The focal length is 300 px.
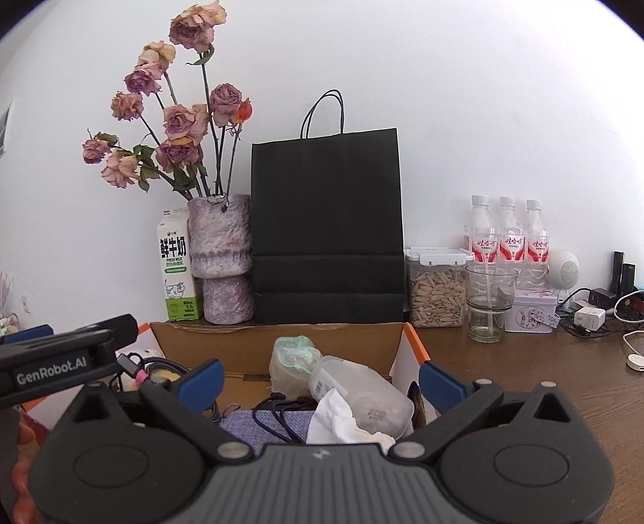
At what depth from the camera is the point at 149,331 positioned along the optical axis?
34.9cm

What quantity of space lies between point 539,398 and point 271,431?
169mm

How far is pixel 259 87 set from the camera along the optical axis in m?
0.534

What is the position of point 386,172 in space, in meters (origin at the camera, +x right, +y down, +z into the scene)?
(0.098, -0.183, 0.429)

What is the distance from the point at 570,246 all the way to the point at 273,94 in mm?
726

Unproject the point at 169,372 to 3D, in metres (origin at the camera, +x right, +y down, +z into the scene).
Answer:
(-0.147, 0.077, 0.252)

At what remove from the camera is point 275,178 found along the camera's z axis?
0.481 meters

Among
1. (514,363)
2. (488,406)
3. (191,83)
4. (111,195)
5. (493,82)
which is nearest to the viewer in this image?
(488,406)

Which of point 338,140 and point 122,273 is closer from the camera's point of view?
point 338,140

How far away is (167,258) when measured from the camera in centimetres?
55.9

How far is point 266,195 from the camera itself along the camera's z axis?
488 mm

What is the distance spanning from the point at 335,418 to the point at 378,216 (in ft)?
1.145

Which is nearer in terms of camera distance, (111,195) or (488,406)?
(488,406)

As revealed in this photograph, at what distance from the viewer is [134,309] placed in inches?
29.06

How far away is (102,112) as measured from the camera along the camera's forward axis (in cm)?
61.2

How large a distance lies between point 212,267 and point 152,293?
32.5cm

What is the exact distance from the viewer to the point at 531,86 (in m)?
0.418

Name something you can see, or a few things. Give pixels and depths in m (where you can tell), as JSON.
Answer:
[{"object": "purple cloth", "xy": [243, 424], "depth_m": 0.218}, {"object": "crumpled white tissue", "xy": [338, 423], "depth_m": 0.166}, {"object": "clear plastic bottle", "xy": [362, 391]}, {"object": "open cardboard box", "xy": [215, 346], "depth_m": 0.351}, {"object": "seed jar", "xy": [437, 288], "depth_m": 0.466}, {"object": "tin", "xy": [529, 317], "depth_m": 0.417}]
